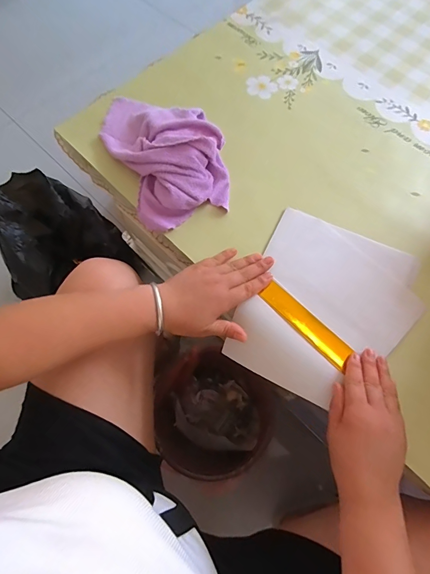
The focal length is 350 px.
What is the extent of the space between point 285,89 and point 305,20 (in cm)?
19.9

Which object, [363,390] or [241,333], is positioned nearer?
[363,390]

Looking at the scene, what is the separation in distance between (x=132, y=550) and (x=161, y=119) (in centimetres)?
54.4

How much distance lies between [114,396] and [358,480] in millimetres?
311

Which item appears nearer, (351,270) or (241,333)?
(241,333)

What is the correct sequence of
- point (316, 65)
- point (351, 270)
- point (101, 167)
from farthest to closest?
point (316, 65)
point (101, 167)
point (351, 270)

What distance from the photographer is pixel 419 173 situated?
54.5cm

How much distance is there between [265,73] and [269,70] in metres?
0.01

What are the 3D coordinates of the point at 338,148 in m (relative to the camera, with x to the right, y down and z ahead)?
(0.202, -0.225, 0.567)

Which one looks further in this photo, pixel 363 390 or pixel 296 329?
pixel 296 329

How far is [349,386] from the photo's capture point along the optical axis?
0.40 metres

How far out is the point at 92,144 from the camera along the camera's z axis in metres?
0.58

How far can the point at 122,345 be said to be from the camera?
46.9cm

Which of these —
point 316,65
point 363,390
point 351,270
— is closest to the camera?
point 363,390

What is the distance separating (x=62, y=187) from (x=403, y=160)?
79.0cm

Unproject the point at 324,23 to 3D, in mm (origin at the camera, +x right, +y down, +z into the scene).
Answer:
(217, -522, 689)

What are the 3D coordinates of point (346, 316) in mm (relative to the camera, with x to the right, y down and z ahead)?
(174, 39, 459)

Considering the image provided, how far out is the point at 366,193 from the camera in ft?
1.77

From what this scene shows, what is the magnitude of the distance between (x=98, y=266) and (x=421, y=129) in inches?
22.55

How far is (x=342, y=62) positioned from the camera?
64.6 cm

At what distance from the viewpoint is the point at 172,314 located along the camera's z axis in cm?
42.2

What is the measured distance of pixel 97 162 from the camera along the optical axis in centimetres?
57.5

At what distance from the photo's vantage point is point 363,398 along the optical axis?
1.246ft
